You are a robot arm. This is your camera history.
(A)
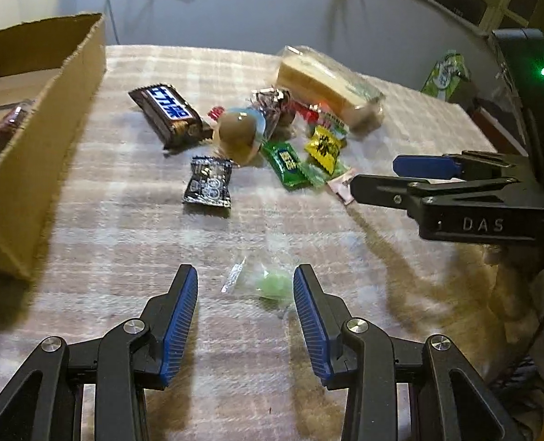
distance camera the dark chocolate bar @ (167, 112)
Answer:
around 18.4 centimeters
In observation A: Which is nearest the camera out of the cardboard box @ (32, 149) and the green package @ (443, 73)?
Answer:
the cardboard box
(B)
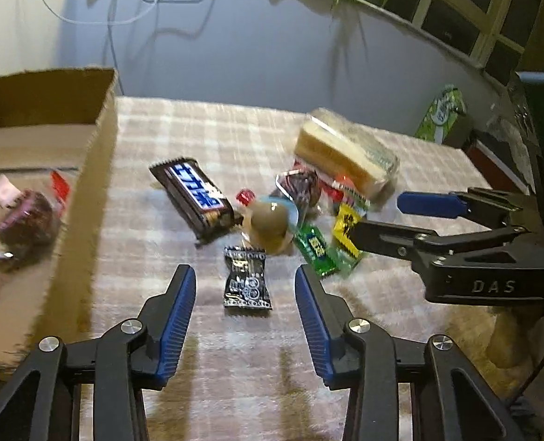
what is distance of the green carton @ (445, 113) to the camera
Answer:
around 80.1 centimeters
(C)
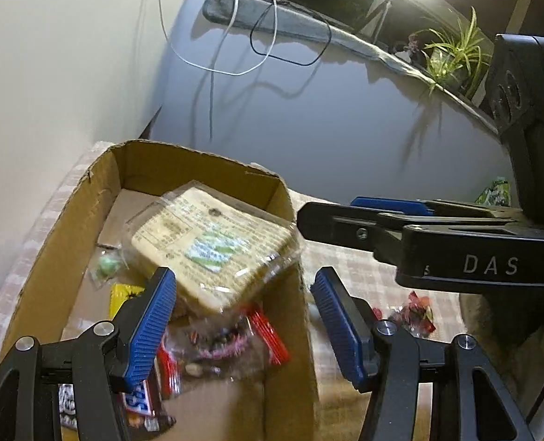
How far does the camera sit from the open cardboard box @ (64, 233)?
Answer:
around 16.0 centimeters
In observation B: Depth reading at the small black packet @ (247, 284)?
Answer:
around 17.2 centimeters
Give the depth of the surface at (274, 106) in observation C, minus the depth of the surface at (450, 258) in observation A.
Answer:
48.0 centimeters
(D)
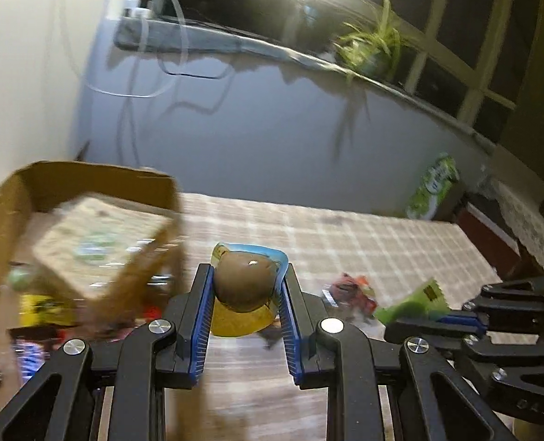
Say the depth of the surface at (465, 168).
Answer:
around 104.2 centimeters
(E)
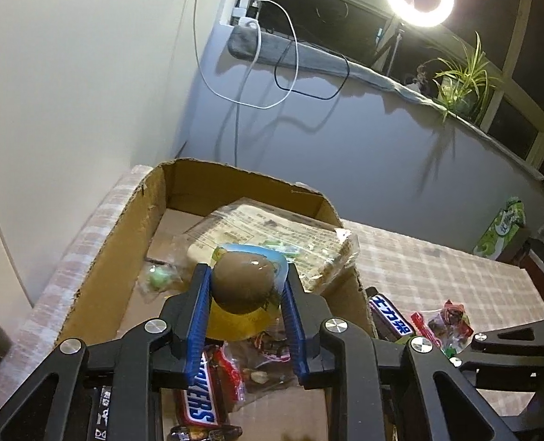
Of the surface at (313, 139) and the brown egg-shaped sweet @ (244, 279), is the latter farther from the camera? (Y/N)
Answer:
N
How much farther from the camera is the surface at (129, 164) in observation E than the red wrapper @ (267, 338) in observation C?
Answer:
14.8 centimeters
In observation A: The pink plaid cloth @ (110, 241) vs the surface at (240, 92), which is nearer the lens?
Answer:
the pink plaid cloth @ (110, 241)
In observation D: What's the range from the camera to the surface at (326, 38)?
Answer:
around 126.9 centimeters
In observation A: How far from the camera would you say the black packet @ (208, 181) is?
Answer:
around 16.8 centimeters
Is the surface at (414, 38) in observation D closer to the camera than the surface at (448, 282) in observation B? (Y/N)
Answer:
N
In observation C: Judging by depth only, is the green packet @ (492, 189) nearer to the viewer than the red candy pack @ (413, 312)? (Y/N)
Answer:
N
